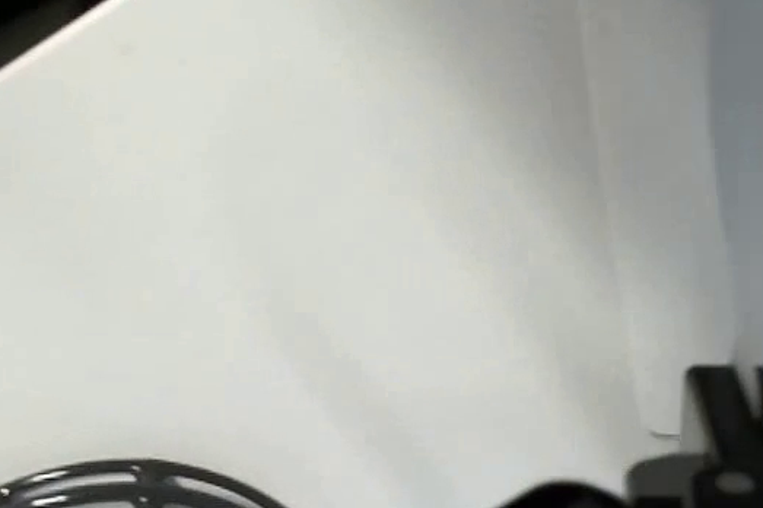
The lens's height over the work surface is 348mm.
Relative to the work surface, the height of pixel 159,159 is 0mm.
